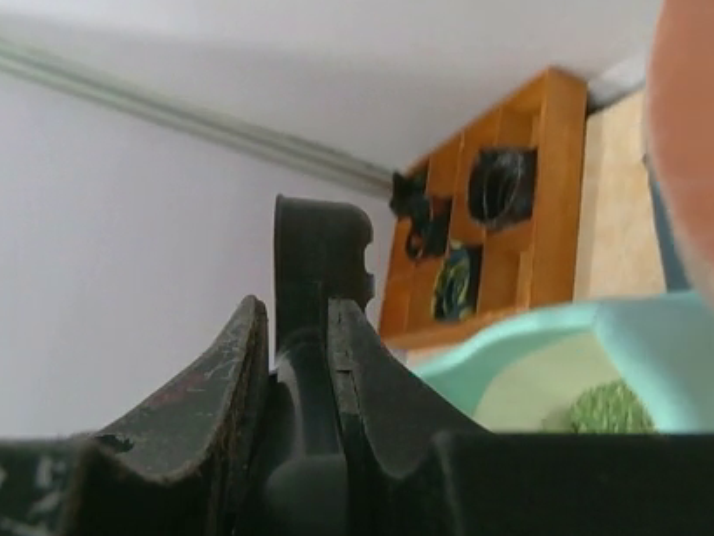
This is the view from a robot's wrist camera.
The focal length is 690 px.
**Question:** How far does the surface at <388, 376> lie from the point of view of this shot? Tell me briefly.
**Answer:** The depth of the surface at <388, 376> is 100 millimeters.

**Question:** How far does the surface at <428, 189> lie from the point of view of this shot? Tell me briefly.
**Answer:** The depth of the surface at <428, 189> is 906 millimeters.

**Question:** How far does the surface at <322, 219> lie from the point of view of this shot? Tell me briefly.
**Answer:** The depth of the surface at <322, 219> is 186 millimeters.

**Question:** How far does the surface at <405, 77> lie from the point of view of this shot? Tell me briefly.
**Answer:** The depth of the surface at <405, 77> is 780 millimeters.

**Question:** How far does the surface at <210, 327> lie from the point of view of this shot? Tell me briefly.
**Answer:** The depth of the surface at <210, 327> is 924 millimeters.

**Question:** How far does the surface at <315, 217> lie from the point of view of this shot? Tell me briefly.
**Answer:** The depth of the surface at <315, 217> is 185 millimeters.

